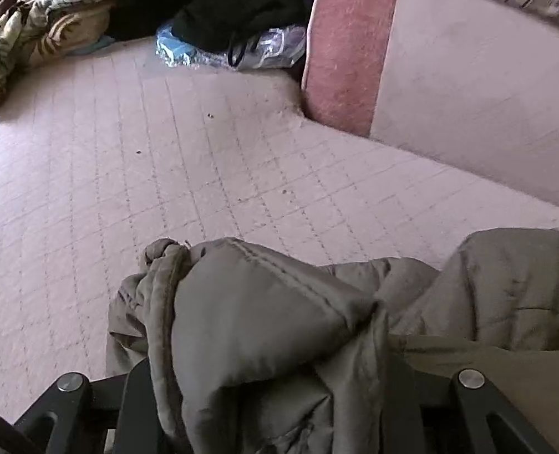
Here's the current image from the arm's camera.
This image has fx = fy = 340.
From the camera's viewpoint, the closer of the bed located at (61, 186) and the olive-grey padded jacket located at (272, 347) is the olive-grey padded jacket.
In the depth comparison of the spot at pixel (214, 208) and the spot at pixel (105, 87), the closer one is the spot at pixel (214, 208).
The distance between the lens and the spot at pixel (98, 147) is 368 mm.
